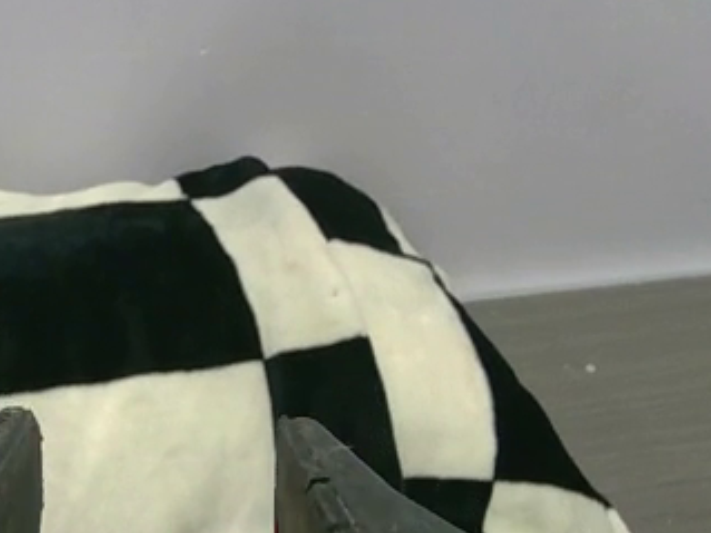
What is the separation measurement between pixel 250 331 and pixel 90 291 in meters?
0.089

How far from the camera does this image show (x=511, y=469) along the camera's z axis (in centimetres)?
54.5

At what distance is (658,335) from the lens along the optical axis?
86.7 centimetres

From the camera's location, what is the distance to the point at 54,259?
0.514 m

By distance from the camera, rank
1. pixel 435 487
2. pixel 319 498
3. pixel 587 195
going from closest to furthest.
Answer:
1. pixel 319 498
2. pixel 435 487
3. pixel 587 195

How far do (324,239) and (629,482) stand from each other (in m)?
0.296

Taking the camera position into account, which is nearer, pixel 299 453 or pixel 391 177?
pixel 299 453

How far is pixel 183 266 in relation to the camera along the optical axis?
531mm

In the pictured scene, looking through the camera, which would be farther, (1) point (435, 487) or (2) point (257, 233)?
(2) point (257, 233)

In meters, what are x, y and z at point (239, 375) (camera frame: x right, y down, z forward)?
(-0.062, 0.057, 0.502)

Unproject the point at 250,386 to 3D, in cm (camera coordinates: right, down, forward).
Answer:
(-5.6, 6.3, 50.3)

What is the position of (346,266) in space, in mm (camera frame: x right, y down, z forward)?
(-8, 1, 569)

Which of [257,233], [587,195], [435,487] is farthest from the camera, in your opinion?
[587,195]

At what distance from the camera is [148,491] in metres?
0.475

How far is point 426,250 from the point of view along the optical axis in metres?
0.877

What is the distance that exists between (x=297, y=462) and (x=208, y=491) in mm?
385

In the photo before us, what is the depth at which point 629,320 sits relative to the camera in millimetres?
883

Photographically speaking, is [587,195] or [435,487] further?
[587,195]

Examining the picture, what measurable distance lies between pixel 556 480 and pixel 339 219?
0.660ft

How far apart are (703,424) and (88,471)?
49.8 cm

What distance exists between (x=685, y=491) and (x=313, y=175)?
13.30 inches

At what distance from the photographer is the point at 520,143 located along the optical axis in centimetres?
84.8

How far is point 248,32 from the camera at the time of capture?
0.716m
